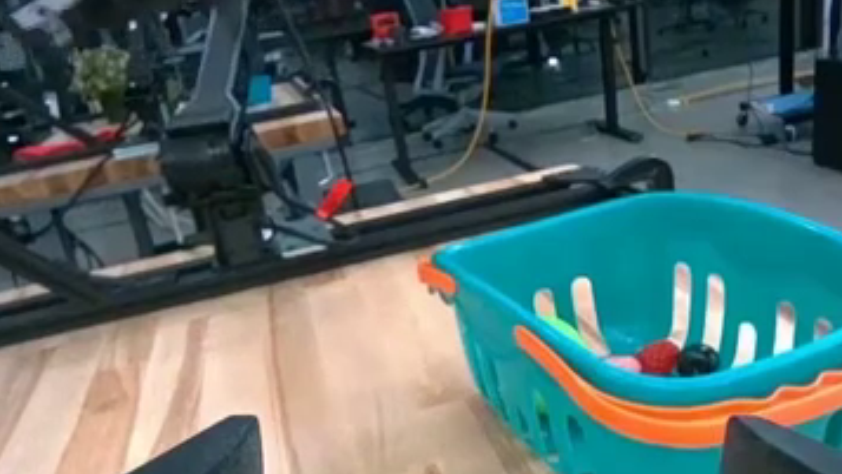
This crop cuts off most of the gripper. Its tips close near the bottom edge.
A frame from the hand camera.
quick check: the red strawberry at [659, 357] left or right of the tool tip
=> right
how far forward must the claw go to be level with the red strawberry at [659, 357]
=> 0.293 m
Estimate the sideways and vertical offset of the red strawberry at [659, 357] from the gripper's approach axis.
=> right: 0.108 m, down: 0.115 m
